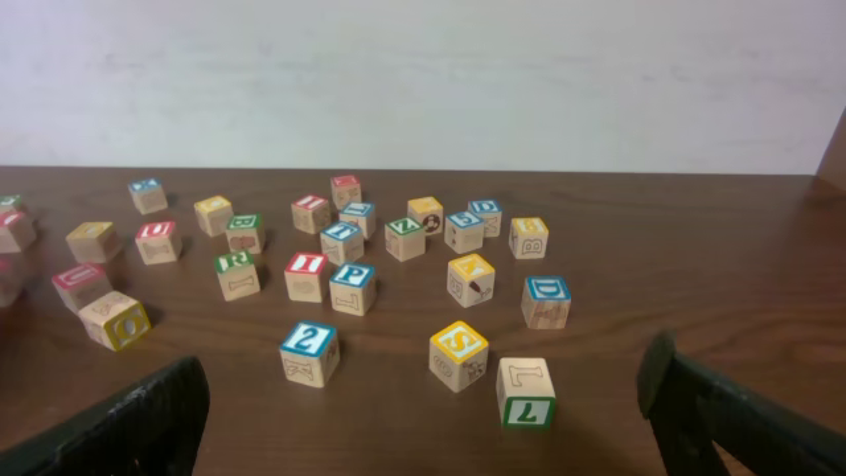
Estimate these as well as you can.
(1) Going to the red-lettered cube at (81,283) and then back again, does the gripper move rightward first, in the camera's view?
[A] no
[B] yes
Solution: A
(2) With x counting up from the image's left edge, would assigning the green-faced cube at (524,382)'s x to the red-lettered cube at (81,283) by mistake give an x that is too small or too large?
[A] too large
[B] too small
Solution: A
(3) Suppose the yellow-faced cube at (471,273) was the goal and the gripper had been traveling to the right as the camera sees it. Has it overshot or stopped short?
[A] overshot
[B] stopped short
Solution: B
